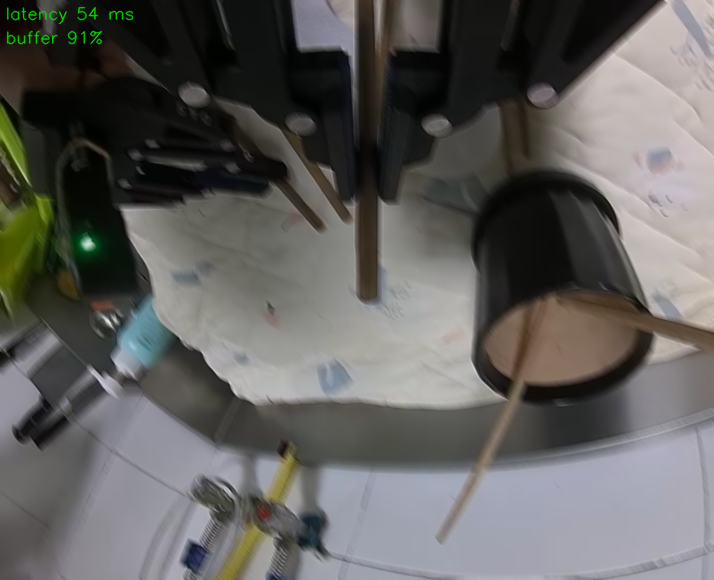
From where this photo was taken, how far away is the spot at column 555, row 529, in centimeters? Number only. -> 19
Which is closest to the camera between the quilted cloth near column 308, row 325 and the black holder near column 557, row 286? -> black holder
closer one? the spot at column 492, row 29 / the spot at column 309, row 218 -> spot at column 492, row 29
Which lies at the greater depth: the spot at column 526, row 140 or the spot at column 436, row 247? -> spot at column 436, row 247
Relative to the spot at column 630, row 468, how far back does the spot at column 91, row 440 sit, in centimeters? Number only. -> 30
